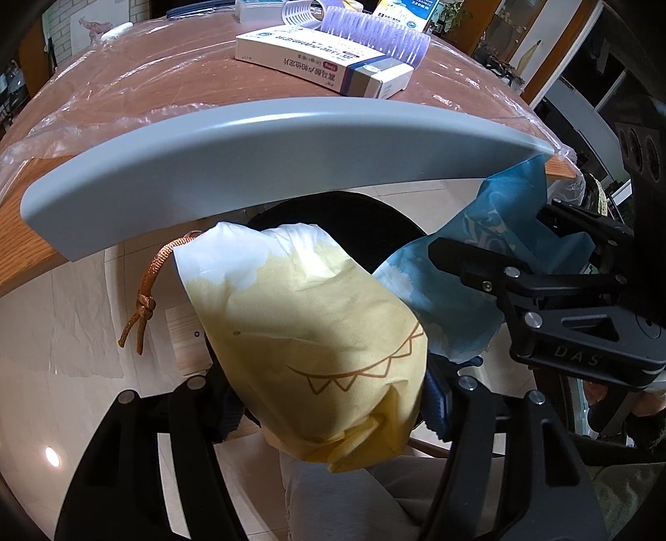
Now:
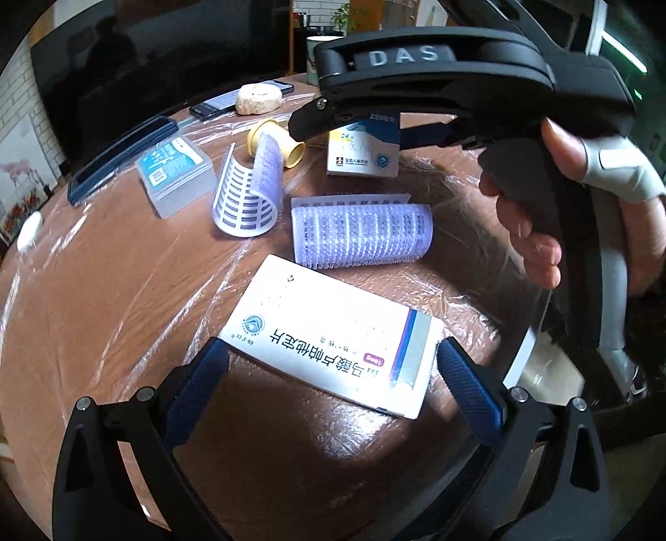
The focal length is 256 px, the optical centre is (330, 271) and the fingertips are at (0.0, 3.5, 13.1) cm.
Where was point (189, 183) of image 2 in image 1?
[274, 9]
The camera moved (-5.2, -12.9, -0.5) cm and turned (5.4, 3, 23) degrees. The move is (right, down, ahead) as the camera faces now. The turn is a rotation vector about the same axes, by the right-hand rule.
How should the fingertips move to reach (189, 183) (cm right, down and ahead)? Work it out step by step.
Same point in image 1: (274, 9)
Lens distortion: too large to triangulate
Estimated depth ≈ 15.7 cm
Right of the camera ≈ -10.2 cm
Down from the camera ≈ -6.4 cm
From the fingertips = (right, down, depth) − fingertips = (-10.2, -6.4, 15.7) − (0.0, 3.5, 13.1) = (-10.2, -9.9, 2.6) cm
Between the fingers? no
